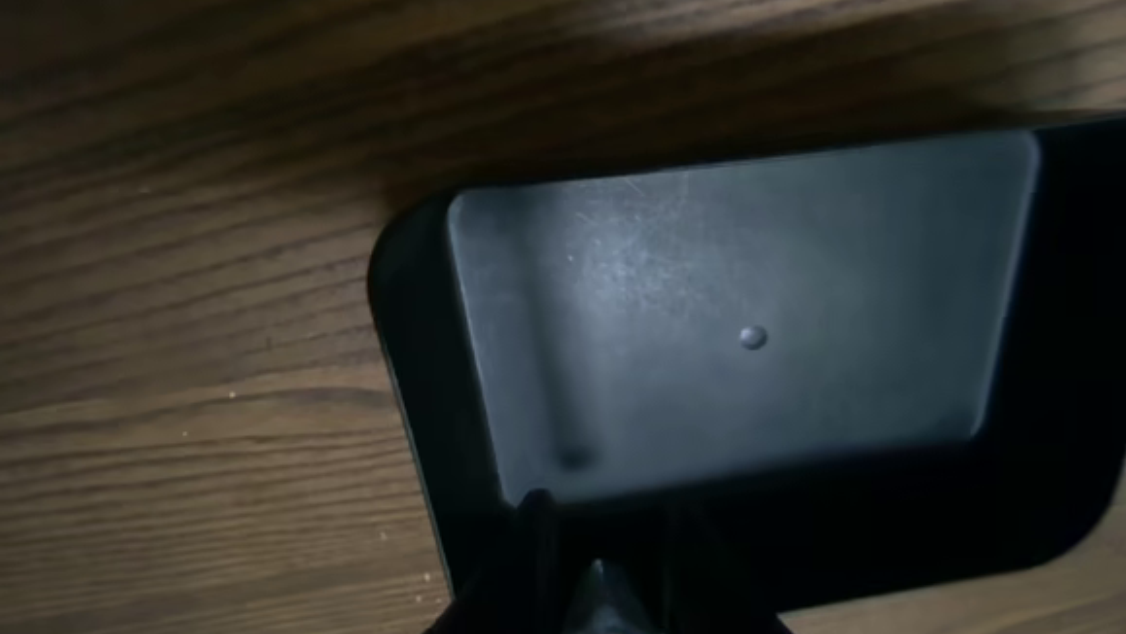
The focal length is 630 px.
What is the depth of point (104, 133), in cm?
14.3
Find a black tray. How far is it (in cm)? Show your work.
Location: (819, 343)
Edge pixels: (786, 157), (836, 599)
Size in pixels = sqrt((836 - 786)^2 + (599 - 157)^2) = 445 px
True size ≈ 13.1 cm
Distance from the camera = focal length * true size / size in pixels = 630 * 13.1 / 445 = 18.5 cm
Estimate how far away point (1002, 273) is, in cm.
18.7
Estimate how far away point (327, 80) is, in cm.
14.3
